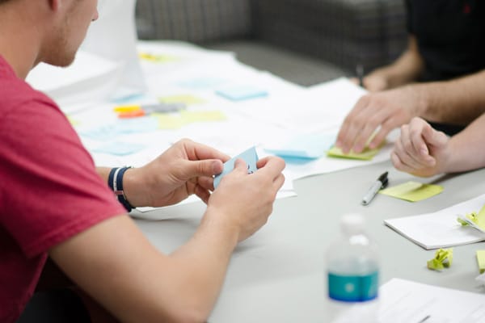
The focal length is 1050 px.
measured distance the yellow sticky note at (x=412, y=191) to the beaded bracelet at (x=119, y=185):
0.41 metres.
